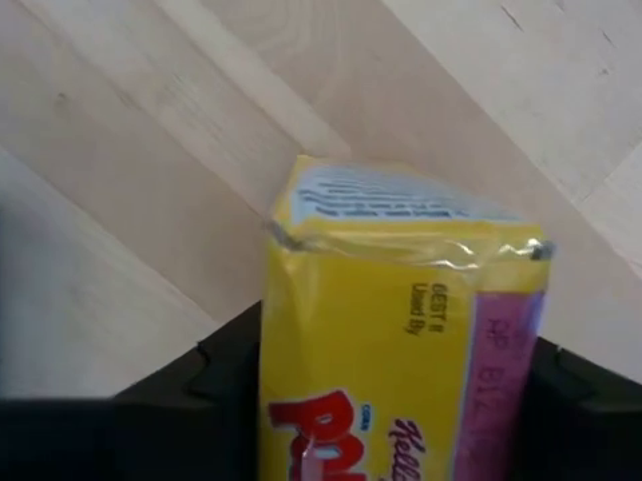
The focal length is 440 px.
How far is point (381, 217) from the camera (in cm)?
6.4
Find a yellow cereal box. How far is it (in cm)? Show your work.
Pixel: (407, 274)
Endpoints: (264, 317), (535, 336)
Size in the image = sqrt((535 - 264)^2 + (336 - 317)^2) = 272 px
Real size: about 4.1 cm
Distance = focal length * real size / size in the image = 440 * 4.1 / 272 = 6.6 cm
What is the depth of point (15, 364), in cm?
19.3
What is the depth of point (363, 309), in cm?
6.2
